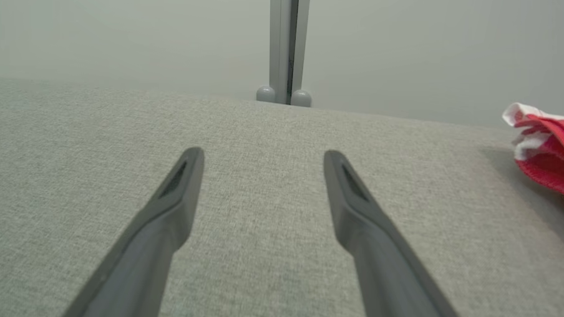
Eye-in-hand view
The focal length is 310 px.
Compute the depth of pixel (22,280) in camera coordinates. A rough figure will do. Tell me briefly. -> 14 cm.
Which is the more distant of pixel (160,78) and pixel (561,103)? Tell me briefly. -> pixel (160,78)
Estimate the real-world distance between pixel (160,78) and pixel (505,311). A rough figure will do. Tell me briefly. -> Best guess: 64 cm.
